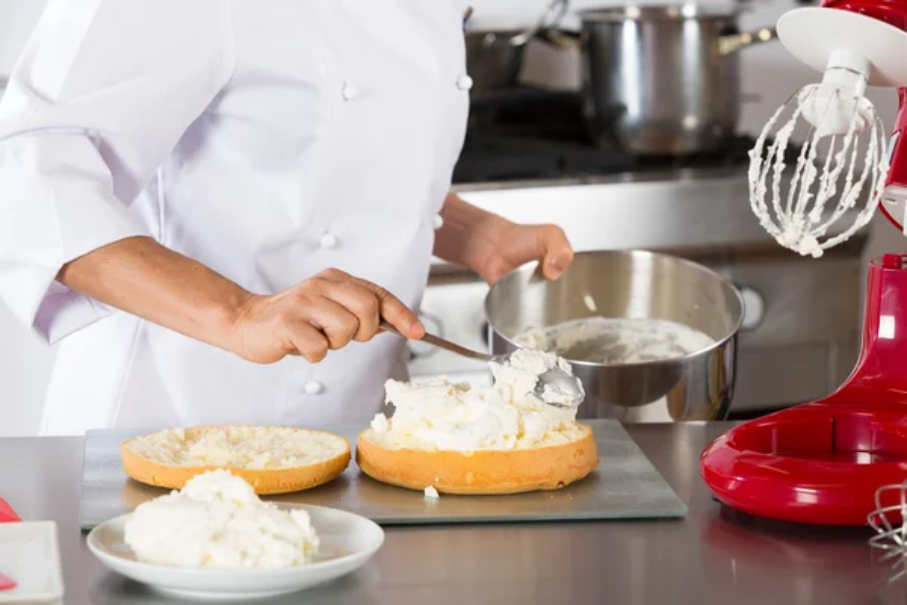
Input: Measure the metal tray for me, longest side.
a) 2.7 feet
b) 1.5 feet
c) 4.8 feet
Output: b
Input: What would the stainless steel mixing bowl measure tip to tip?
a) 0.2 feet
b) 0.4 feet
c) 0.1 feet
d) 0.8 feet
Output: d
Input: Need the white plate at (248, 583)'s length.
a) 0.6 feet
b) 0.4 feet
c) 0.2 feet
Output: a
Input: Find the distance between the white plate at (248, 583) and the stainless steel mixing bowl at (631, 300).
a) 1.7 feet
b) 2.6 feet
Output: b
